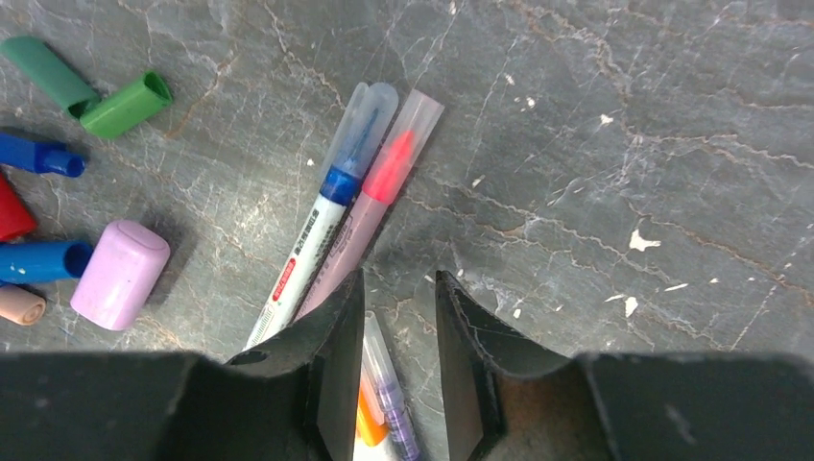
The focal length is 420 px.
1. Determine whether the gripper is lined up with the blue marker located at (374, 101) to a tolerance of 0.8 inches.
No
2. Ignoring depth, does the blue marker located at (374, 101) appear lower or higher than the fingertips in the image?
Higher
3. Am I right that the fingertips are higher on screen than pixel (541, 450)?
Yes
